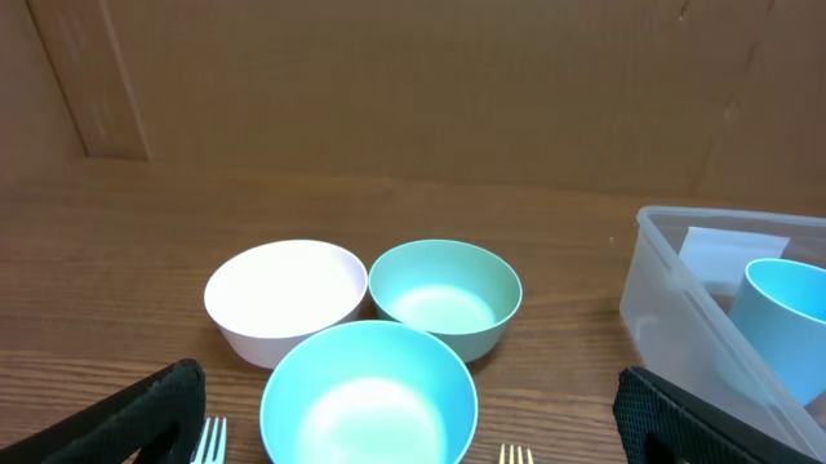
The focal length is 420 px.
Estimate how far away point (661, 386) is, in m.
0.08
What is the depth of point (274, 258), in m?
0.36
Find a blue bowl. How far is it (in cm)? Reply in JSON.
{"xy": [368, 401], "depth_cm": 27.8}
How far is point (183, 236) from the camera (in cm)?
46.0
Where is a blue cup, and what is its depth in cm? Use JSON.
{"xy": [778, 309], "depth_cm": 25.6}
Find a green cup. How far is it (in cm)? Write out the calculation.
Pixel: (445, 288)
Endpoints: (382, 256), (506, 322)
Size in pixels = sqrt((506 - 382)^2 + (322 - 256)^2) = 140 px
Physical size: about 11.7 cm
Depth = focal length * physical size / size in pixels = 420 * 11.7 / 140 = 35.1 cm
